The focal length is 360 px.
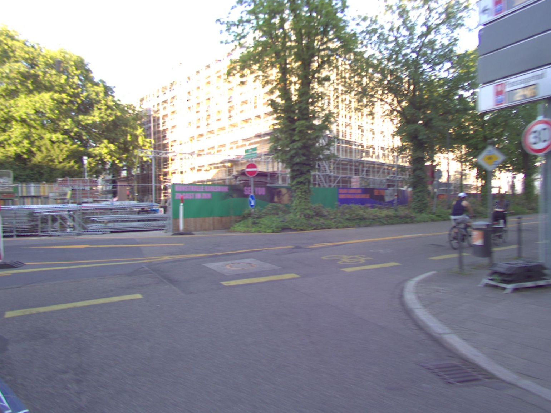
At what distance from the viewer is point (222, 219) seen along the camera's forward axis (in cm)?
1658

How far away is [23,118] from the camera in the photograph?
112ft

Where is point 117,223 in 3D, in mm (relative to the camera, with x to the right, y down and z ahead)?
(-6990, 748, 15773)

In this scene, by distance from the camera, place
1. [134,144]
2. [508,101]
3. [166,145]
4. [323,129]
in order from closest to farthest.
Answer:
[508,101], [323,129], [134,144], [166,145]

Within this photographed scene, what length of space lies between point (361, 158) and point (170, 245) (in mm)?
39687

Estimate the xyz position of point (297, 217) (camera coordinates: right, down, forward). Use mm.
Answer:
(969, 476, 15628)

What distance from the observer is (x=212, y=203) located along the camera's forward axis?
53.1ft

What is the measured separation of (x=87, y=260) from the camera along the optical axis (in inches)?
337

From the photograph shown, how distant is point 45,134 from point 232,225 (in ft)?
103

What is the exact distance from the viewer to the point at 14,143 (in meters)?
34.1

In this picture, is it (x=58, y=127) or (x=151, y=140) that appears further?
(x=151, y=140)

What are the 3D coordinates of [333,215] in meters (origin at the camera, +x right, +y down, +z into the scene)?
(2.84, 0.44, 17.50)

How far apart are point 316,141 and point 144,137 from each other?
41.0 metres

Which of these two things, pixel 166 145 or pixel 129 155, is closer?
pixel 129 155

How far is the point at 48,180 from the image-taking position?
3594cm

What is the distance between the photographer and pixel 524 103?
255 inches

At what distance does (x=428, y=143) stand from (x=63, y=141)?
3553 centimetres

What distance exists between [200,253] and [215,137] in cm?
3879

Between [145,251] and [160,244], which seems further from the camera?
[160,244]

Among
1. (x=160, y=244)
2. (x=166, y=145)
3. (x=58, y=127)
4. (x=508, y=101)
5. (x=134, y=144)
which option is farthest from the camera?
(x=166, y=145)

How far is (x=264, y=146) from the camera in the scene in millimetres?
38662

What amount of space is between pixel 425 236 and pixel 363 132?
1326 inches

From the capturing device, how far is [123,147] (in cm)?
4556
